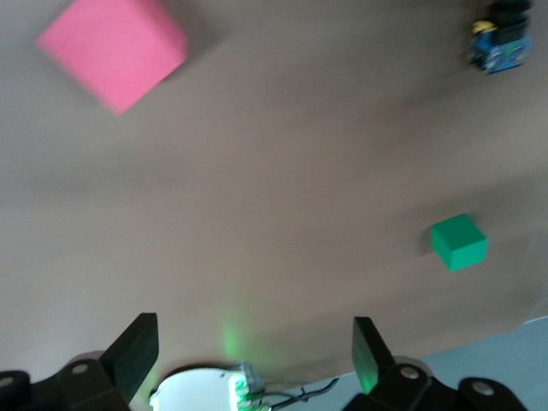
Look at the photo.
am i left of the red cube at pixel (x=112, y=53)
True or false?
False
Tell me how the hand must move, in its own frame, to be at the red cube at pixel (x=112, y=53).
Left by 9.1 cm, then up by 15.4 cm, then forward by 5.2 cm
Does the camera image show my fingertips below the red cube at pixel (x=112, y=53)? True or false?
True
